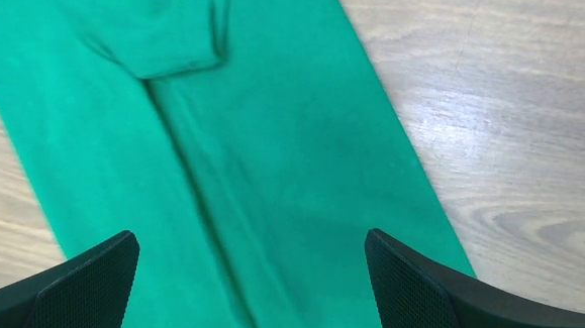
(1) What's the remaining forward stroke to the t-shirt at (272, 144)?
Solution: about 9.1 centimeters
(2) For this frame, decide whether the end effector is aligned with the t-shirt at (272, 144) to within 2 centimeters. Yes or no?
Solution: no
